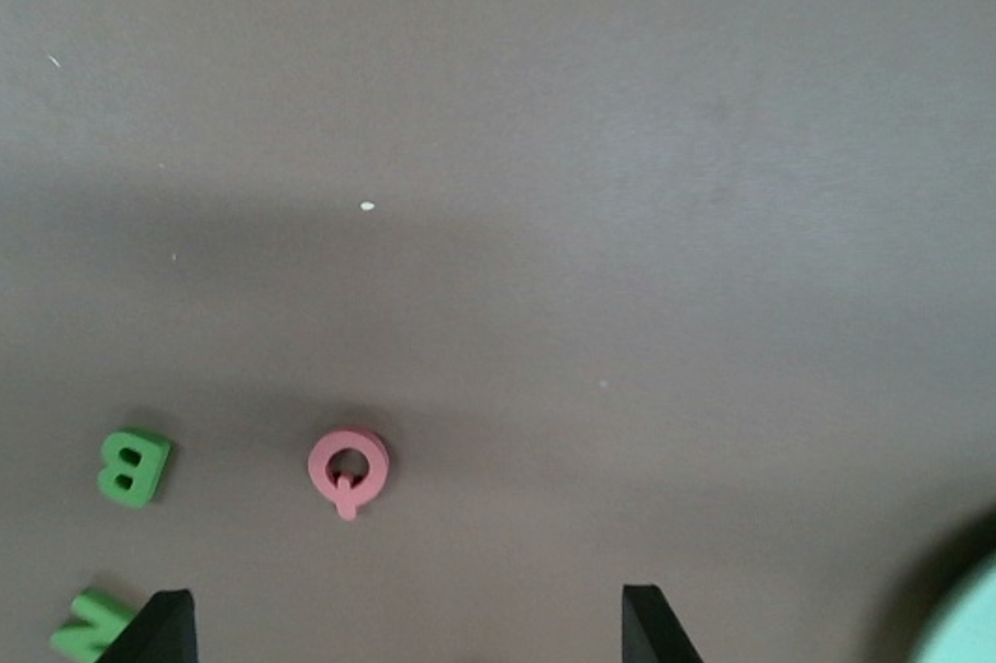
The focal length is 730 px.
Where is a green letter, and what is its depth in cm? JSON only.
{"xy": [135, 454], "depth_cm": 30.7}
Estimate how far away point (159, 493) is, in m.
0.31
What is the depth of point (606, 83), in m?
0.28
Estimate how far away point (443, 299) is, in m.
0.29
